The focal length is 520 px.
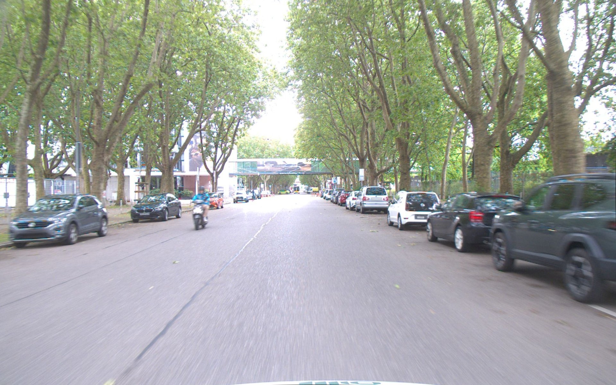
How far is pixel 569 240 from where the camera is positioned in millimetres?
7424

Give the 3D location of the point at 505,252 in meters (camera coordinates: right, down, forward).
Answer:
(3.60, 1.12, 9.69)

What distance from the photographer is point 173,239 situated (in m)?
16.3

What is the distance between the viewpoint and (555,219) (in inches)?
310

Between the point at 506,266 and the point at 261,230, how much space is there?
10.5 m

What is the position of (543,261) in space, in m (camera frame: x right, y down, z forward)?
(3.70, 1.10, 8.33)

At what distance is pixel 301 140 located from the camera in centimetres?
7721

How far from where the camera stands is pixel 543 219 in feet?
27.2

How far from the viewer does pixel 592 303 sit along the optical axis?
273 inches

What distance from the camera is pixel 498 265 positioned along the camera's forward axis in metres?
9.85

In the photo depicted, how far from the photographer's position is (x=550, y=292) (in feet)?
25.0

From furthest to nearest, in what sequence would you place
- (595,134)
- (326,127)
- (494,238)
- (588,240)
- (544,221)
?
(326,127) > (595,134) > (494,238) > (544,221) > (588,240)

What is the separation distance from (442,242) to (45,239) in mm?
11440

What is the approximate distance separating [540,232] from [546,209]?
13.5 inches

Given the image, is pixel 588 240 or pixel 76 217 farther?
pixel 76 217

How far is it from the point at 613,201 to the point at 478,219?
5.54 meters

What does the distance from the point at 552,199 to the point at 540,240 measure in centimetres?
65

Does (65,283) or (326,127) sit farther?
(326,127)

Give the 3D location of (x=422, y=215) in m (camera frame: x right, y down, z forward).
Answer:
(4.10, 0.91, 19.38)

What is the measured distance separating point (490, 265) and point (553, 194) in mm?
2524

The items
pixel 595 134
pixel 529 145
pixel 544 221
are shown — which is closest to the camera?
pixel 544 221

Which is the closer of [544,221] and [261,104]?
[544,221]

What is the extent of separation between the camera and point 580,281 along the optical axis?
7.21 metres
